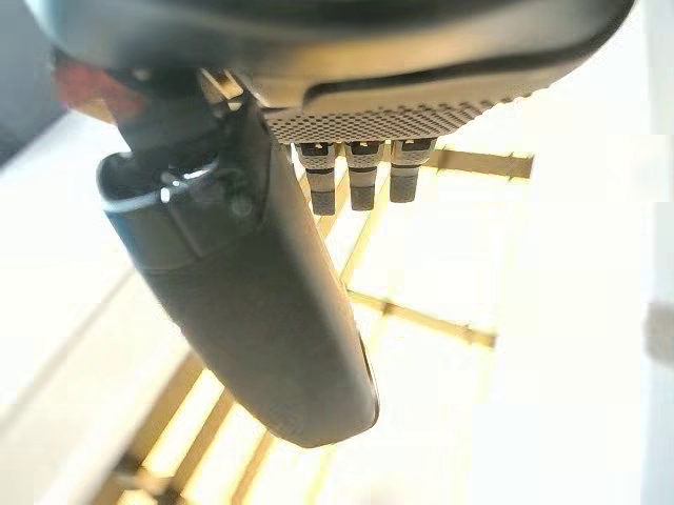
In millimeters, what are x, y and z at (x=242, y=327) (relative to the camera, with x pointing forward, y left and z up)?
(69, 20, -14)

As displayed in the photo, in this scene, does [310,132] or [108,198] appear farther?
[310,132]

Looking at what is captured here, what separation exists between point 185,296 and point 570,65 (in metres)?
0.082

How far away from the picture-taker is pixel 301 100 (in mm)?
62

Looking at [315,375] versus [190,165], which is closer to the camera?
[190,165]

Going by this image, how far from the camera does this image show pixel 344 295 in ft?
0.295

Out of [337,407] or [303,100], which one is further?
[337,407]

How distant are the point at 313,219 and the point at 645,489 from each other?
25.5cm

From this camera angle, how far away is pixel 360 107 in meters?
0.065

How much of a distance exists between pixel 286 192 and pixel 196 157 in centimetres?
1.7

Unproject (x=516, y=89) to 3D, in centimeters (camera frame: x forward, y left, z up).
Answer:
(5.9, -3.3, 3.2)

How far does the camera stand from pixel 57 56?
0.049 m

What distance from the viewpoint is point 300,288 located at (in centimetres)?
6.7

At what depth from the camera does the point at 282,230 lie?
0.061 meters

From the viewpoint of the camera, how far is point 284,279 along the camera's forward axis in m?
0.062

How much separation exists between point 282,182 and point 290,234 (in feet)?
0.033

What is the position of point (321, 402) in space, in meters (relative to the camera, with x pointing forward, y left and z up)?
(0.085, 0.004, -0.037)

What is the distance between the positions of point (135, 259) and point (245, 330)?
0.085 ft

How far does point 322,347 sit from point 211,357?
0.087ft

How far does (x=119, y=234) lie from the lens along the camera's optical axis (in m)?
0.060

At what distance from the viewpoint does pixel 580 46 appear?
0.049 m
